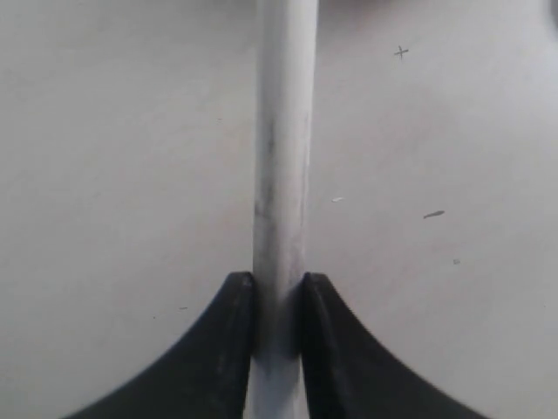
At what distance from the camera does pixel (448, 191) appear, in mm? 274 millimetres
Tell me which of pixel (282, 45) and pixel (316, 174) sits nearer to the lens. pixel (282, 45)
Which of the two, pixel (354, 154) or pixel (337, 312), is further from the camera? pixel (354, 154)
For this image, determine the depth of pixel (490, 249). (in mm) 273 millimetres
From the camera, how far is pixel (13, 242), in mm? 250 millimetres
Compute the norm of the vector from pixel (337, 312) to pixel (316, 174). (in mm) 177 millimetres
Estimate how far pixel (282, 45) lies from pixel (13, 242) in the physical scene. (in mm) 225 millimetres
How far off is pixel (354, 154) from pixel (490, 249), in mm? 104 millimetres
